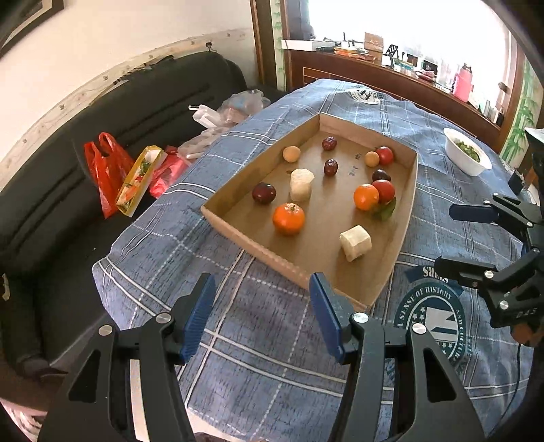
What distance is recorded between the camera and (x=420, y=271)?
0.623 feet

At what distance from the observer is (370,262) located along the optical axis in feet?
0.69

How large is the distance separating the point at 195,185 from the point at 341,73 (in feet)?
3.20

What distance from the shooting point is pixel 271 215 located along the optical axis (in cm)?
26.0

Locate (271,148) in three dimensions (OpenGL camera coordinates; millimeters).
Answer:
(14, 109, -295)

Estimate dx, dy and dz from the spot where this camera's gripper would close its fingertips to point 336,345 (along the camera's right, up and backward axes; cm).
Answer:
(2.8, -1.0, 6.6)

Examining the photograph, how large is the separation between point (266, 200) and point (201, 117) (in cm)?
77.5

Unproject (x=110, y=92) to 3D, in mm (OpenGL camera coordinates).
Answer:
(-772, 666, -709)

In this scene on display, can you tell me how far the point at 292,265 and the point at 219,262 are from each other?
0.09m

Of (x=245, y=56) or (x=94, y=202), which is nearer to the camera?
(x=94, y=202)

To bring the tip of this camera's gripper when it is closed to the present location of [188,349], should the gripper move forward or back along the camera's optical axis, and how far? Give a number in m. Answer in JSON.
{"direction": "back", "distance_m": 0.061}

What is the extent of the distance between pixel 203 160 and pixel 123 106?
2.769 ft

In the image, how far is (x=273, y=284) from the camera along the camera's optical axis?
207 millimetres

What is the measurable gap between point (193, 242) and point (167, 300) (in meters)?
0.07

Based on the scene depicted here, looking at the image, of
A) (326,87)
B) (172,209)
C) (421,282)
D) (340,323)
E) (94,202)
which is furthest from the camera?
(94,202)

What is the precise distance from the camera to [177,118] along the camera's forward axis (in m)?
0.91

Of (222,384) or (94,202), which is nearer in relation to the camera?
(222,384)

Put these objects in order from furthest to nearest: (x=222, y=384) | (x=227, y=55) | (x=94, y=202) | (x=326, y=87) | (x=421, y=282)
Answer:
(x=227, y=55)
(x=94, y=202)
(x=326, y=87)
(x=421, y=282)
(x=222, y=384)

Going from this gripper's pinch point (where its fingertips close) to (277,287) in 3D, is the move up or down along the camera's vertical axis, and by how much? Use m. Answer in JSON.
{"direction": "down", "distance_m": 0.030}

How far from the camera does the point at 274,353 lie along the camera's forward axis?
0.16 meters

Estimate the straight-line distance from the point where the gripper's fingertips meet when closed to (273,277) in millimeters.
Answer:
84

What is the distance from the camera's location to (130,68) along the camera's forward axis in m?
0.76

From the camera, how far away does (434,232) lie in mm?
221

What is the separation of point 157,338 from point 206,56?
131.6cm

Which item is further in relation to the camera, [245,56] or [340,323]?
[245,56]

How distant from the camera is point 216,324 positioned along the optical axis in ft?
0.59

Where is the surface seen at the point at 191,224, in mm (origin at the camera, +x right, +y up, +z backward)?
(-83, -2, -240)
